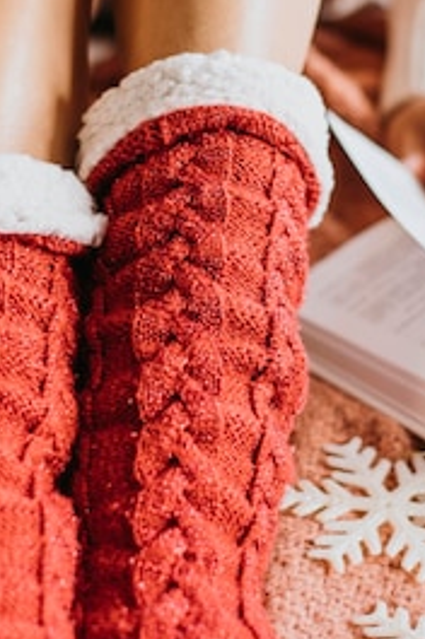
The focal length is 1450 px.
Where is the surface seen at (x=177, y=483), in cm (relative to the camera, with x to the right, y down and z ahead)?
(-1, 7, 60)

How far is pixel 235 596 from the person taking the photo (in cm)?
60

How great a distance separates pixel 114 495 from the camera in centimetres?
61

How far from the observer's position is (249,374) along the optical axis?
0.63 meters

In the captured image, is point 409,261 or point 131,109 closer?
point 131,109

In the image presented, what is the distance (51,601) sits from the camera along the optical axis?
22.2 inches

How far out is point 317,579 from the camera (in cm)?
73

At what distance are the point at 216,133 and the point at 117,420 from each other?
0.14 meters

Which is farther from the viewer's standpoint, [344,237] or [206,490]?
[344,237]

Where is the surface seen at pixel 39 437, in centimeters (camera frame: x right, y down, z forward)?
(-7, 5, 61)

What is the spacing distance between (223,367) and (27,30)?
20 cm

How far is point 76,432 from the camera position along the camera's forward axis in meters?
0.64

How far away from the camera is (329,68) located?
41.1 inches

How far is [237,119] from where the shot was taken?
0.65 meters

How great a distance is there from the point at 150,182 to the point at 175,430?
0.11 metres

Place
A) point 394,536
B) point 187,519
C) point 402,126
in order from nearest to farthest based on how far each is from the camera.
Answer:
point 187,519
point 394,536
point 402,126

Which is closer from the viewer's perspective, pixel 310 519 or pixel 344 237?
pixel 310 519

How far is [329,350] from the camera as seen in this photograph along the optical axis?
0.84m

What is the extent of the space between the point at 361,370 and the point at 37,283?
0.83 feet

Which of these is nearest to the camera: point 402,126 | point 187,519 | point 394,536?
point 187,519

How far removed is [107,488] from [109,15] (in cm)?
57

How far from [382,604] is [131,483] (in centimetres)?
17

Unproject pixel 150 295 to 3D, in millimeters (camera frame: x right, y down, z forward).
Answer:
(-27, -11, 632)
